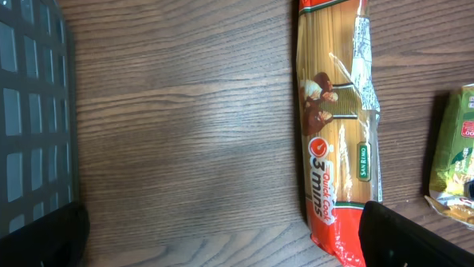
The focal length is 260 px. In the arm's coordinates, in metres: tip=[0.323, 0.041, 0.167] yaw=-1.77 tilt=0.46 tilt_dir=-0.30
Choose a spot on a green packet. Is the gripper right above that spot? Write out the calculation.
Green packet: at (450, 199)
Where the gripper would land: (210, 157)
Offset right in the image ≈ 0.247 m
Offset up in the image ≈ -0.040 m
Image right, in the arm's axes = (cos(yaw), sin(yaw)) = (cos(-1.77), sin(-1.77)) = (-0.198, -0.980)
Image up, in the arm's axes = (-sin(yaw), cos(yaw)) = (0.980, -0.198)
Move = offset right × image right + offset up × image up = 0.247 × (-0.198, -0.980) + (-0.040) × (0.980, -0.198) = (-0.088, -0.234) m
New position = tip + move = (0.323, 0.041) + (-0.088, -0.234) = (0.235, -0.193) m
Distance to move = √((-0.088)² + (-0.234)²) = 0.250 m
Lined up (within 0.02 m)? 0.250 ≥ 0.02, so no
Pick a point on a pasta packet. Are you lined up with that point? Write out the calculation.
Pasta packet: at (340, 106)
Where the gripper would land: (210, 157)
Offset right in the image ≈ 0.111 m
Offset up in the image ≈ 0.050 m
Image right, in the arm's axes = (cos(yaw), sin(yaw)) = (cos(-1.77), sin(-1.77)) = (-0.198, -0.980)
Image up, in the arm's axes = (-sin(yaw), cos(yaw)) = (0.980, -0.198)
Move = offset right × image right + offset up × image up = 0.111 × (-0.198, -0.980) + 0.050 × (0.980, -0.198) = (0.027, -0.119) m
New position = tip + move = (0.323, 0.041) + (0.027, -0.119) = (0.350, -0.078) m
Distance to move = √(0.027² + (-0.119)²) = 0.122 m
Lined up (within 0.02 m)? 0.122 ≥ 0.02, so no
